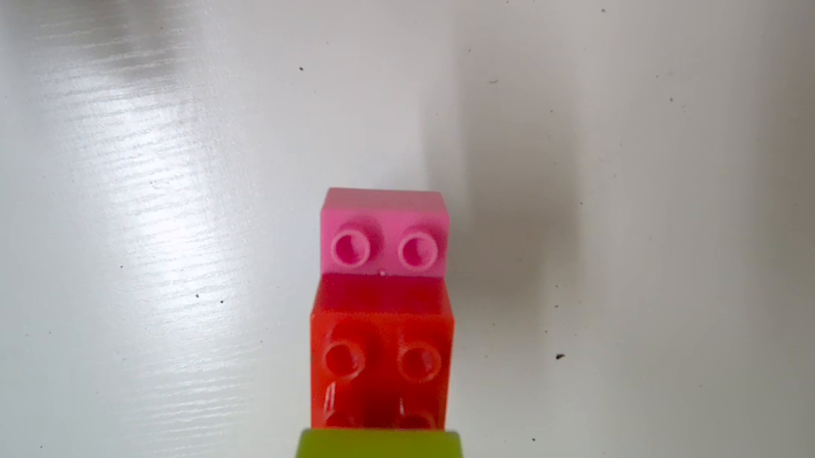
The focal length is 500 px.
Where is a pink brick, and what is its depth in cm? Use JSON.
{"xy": [385, 228], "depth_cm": 11.4}
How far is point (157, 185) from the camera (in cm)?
21.7
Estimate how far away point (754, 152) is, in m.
0.215
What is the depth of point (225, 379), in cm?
24.9
